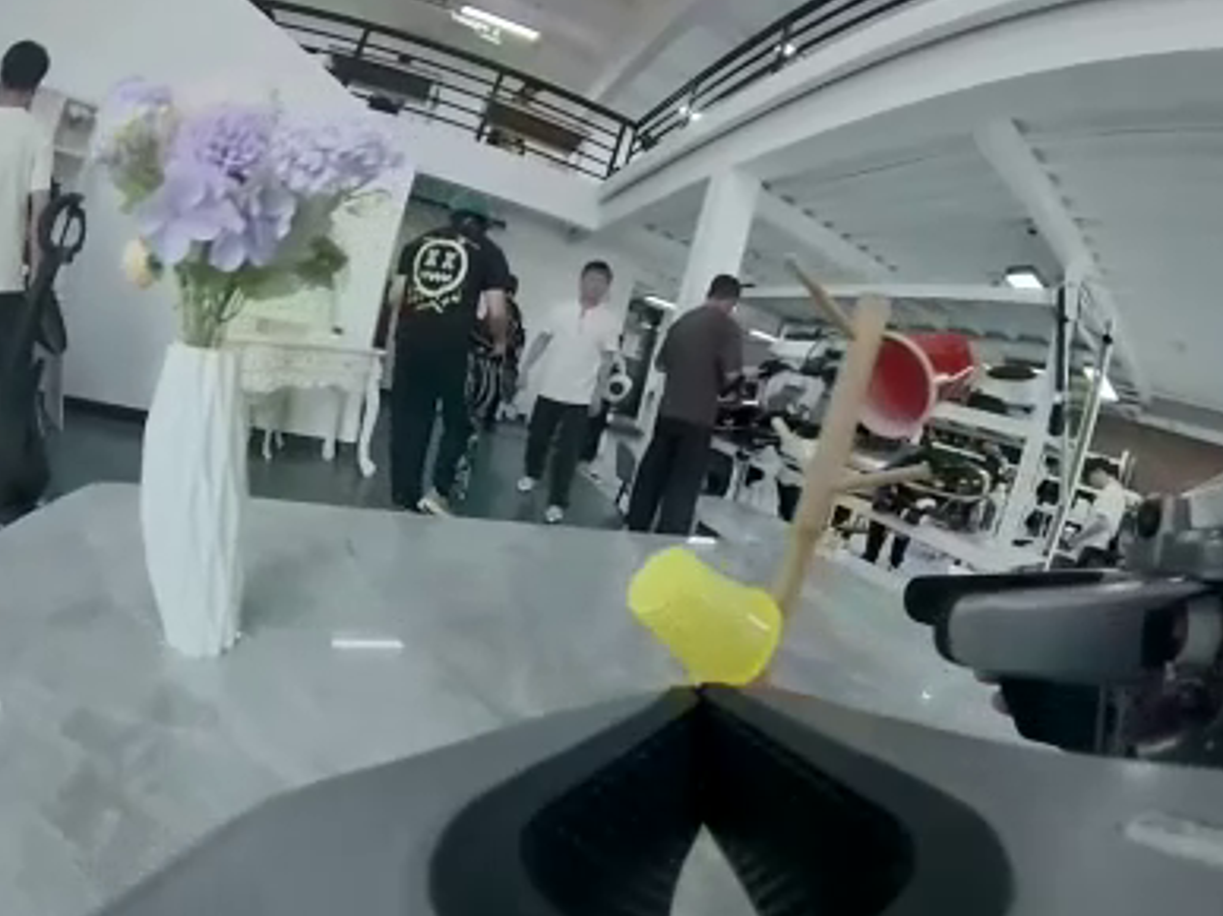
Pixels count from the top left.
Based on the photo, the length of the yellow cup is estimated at 10 centimetres.
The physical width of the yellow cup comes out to 6 centimetres.
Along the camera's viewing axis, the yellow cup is 27 centimetres out.
